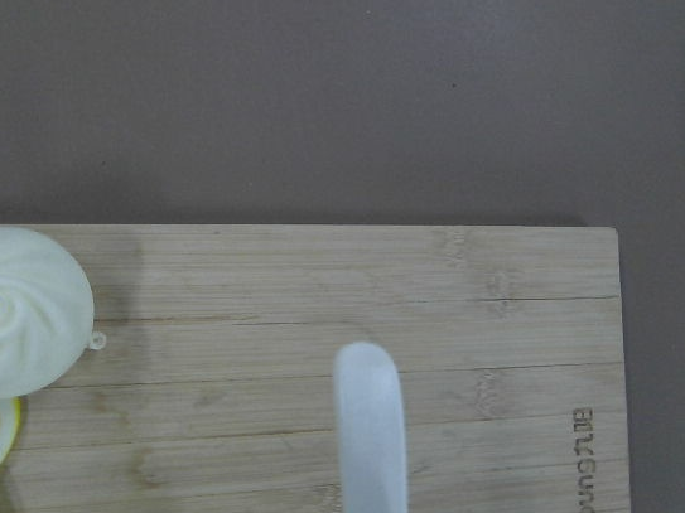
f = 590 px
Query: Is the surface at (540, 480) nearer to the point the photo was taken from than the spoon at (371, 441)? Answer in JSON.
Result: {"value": false}
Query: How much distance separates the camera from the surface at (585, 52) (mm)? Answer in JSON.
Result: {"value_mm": 303}
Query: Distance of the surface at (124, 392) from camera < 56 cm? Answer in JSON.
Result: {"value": true}
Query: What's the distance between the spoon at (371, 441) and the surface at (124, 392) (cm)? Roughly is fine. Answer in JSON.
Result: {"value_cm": 12}
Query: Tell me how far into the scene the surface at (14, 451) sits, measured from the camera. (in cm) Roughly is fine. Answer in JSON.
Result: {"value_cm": 22}
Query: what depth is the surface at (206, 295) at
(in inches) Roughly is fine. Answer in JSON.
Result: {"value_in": 9}
